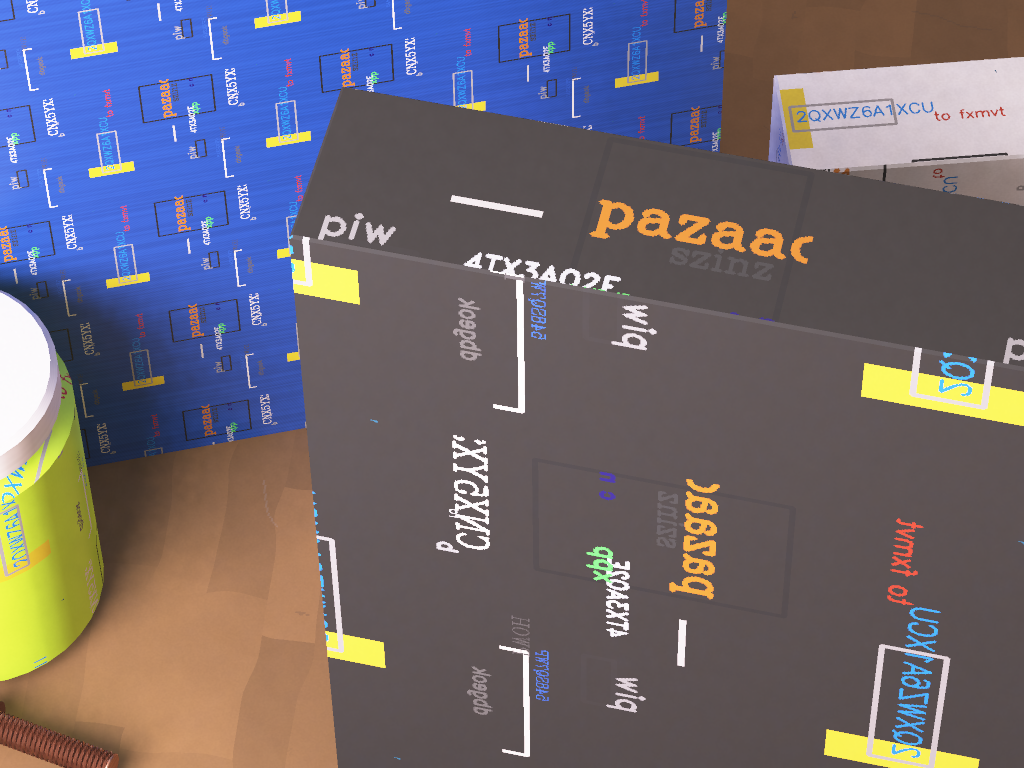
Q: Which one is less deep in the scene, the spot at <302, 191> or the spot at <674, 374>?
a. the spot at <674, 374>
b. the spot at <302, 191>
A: a. the spot at <674, 374>
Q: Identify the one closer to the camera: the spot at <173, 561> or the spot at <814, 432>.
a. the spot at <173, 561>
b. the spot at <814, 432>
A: b. the spot at <814, 432>
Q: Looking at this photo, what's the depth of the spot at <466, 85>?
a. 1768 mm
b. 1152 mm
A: b. 1152 mm
